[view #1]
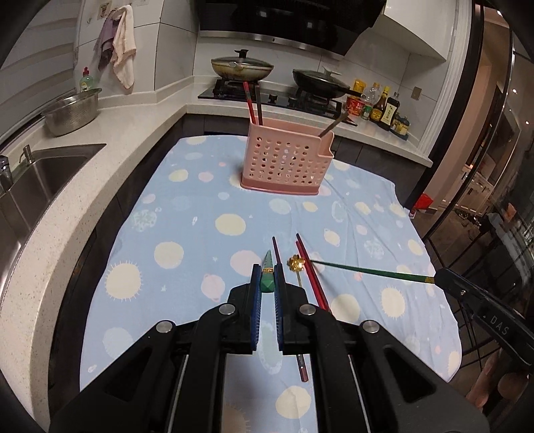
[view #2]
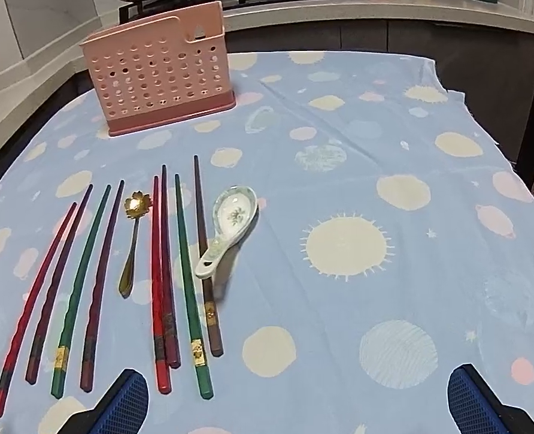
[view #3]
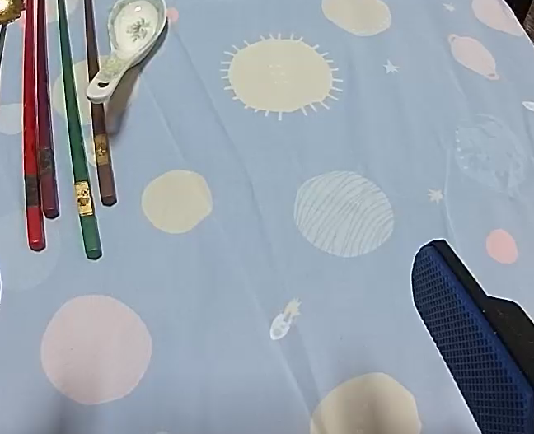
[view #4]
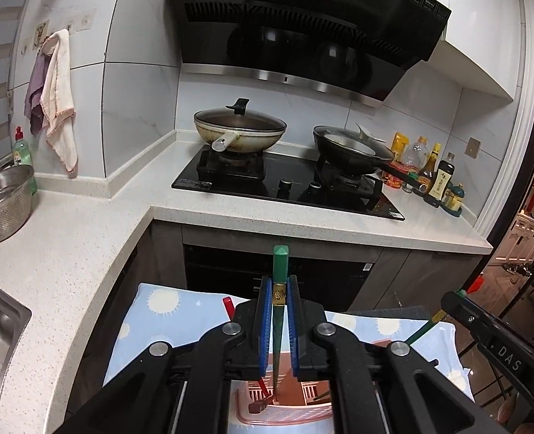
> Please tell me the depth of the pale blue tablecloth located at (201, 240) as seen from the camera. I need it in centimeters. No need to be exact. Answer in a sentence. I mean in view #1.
The pale blue tablecloth located at (201, 240) is at a depth of 32 cm.
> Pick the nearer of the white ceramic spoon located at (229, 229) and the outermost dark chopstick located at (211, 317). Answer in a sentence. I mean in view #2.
Out of the white ceramic spoon located at (229, 229) and the outermost dark chopstick located at (211, 317), closest to the camera is the outermost dark chopstick.
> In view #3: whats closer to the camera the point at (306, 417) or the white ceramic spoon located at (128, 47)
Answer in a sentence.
Of the point at (306, 417) and the white ceramic spoon located at (128, 47), the shallower in depth is the point at (306, 417).
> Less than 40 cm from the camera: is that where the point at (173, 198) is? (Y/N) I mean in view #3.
Y
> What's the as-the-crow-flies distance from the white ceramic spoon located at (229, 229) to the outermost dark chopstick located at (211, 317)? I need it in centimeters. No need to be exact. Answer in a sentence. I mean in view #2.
A string stretched from the white ceramic spoon located at (229, 229) to the outermost dark chopstick located at (211, 317) would measure 8 cm.
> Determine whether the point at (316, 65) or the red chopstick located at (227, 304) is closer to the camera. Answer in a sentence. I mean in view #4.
Of the red chopstick located at (227, 304) and the point at (316, 65), the one nearer the lens is the red chopstick located at (227, 304).
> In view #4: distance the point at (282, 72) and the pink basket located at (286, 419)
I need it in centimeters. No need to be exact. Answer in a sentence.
The estimated distance from the pink basket located at (286, 419) to the point at (282, 72) is 105 cm.
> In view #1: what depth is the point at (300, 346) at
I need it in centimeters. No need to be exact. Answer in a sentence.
Relative to the camera, the point at (300, 346) sits at a depth of 6 cm.
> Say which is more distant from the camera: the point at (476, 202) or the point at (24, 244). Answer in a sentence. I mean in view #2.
Looking at the point at (476, 202) and the point at (24, 244), the one further back is the point at (24, 244).
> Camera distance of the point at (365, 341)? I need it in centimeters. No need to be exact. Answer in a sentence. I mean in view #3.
The point at (365, 341) has a depth from the camera of 21 cm.
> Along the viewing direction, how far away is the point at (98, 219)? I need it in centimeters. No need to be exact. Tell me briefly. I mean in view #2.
The depth of the point at (98, 219) is 34 cm.
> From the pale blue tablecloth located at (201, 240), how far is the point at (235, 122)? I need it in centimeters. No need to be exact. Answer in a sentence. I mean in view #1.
Going straight from the pale blue tablecloth located at (201, 240) to the point at (235, 122) covers 60 cm.
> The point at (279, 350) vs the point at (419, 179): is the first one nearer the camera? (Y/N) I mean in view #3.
Y
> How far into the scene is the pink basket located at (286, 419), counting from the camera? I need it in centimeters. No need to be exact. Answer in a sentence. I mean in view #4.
The scene depth at the pink basket located at (286, 419) is 22 cm.
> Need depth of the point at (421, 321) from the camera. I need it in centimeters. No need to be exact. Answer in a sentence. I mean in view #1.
In camera coordinates, the point at (421, 321) has a depth of 27 cm.
